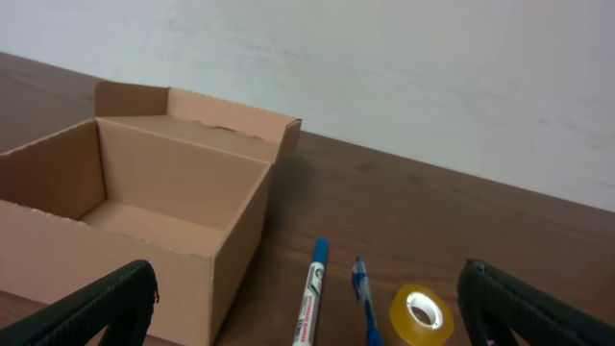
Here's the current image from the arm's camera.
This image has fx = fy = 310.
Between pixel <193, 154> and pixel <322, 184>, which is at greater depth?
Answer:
pixel <322, 184>
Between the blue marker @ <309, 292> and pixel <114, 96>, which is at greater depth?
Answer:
pixel <114, 96>
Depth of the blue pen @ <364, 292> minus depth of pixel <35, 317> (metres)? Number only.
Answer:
0.246
